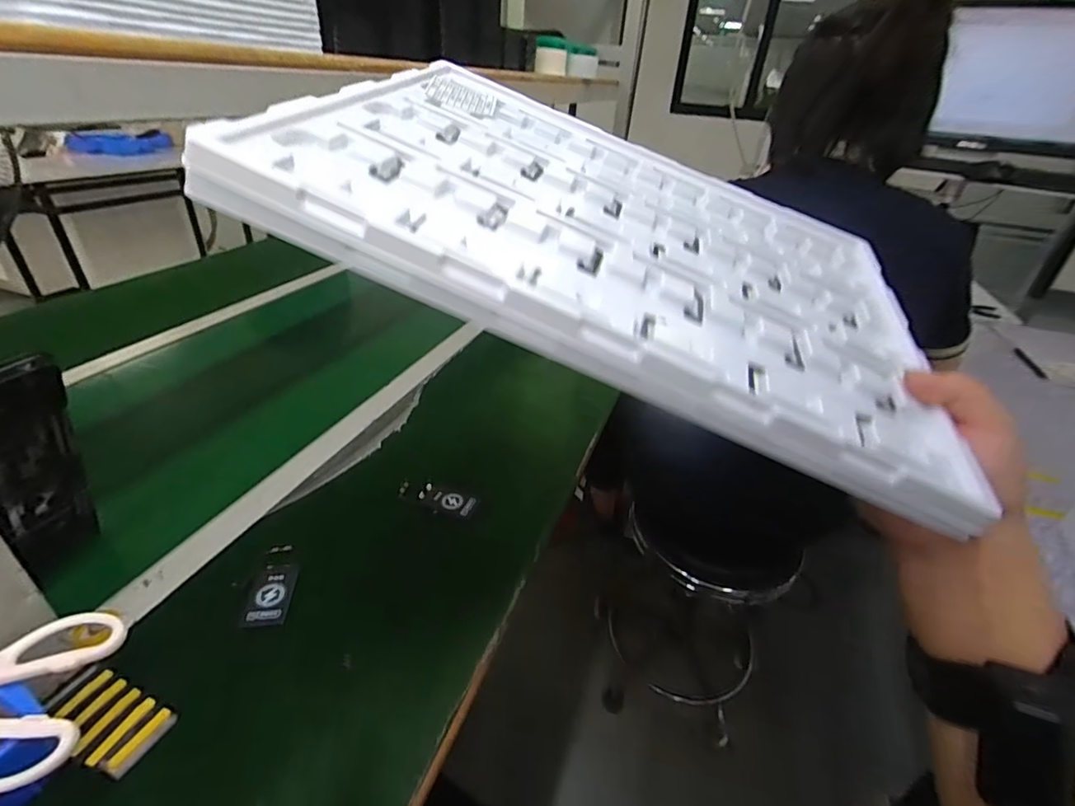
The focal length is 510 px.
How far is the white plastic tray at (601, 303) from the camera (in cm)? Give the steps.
Edge pixels: (185, 128), (991, 488)
True size ≈ 54.6 cm
Size in pixels = sqrt((991 - 185)^2 + (488 - 128)^2) = 883 px
Depth = focal length * true size / size in pixels = 510 * 54.6 / 883 = 31.5 cm
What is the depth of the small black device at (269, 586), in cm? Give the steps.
Edge pixels: (285, 545), (260, 627)
True size ≈ 8.0 cm
Size in pixels = sqrt((285 - 260)^2 + (627 - 545)^2) = 86 px
Depth = focal length * true size / size in pixels = 510 * 8.0 / 86 = 47.4 cm
